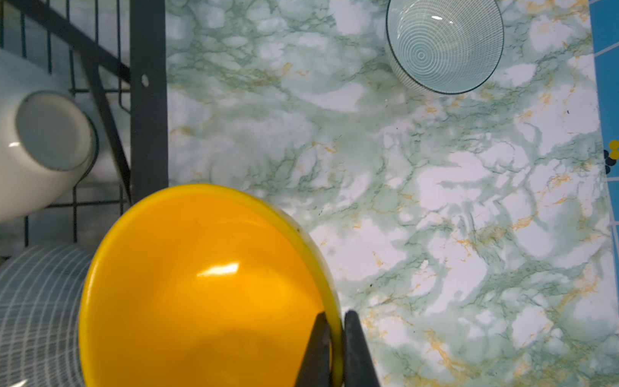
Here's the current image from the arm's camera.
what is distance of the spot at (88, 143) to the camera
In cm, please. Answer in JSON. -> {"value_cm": 20.4}
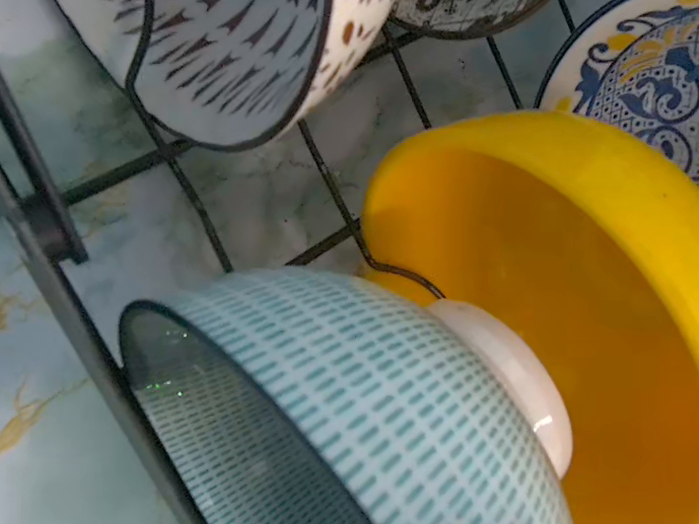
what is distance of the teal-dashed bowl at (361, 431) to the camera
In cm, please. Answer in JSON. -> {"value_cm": 10.2}
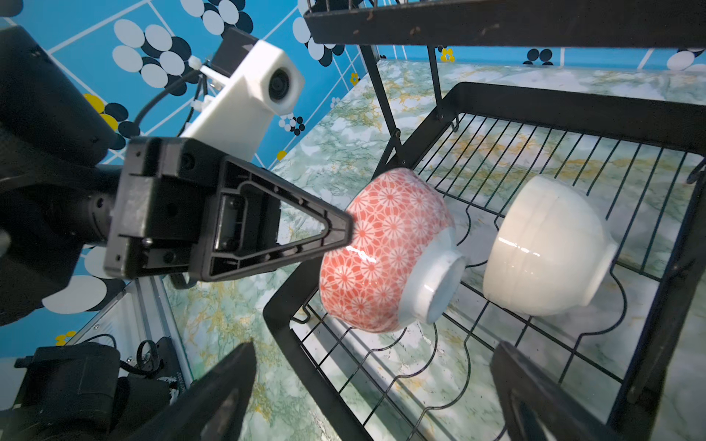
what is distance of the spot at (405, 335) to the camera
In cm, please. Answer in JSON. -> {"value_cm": 27.3}
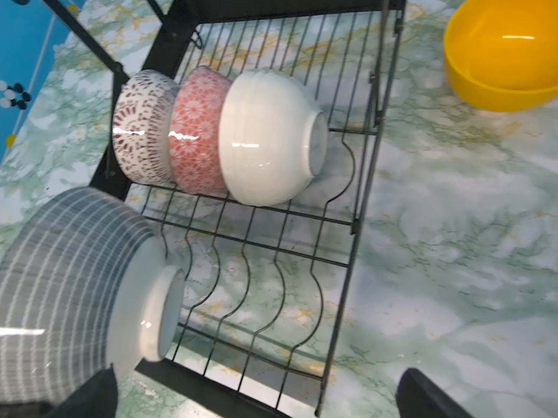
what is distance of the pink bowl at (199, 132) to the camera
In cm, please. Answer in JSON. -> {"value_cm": 24.2}
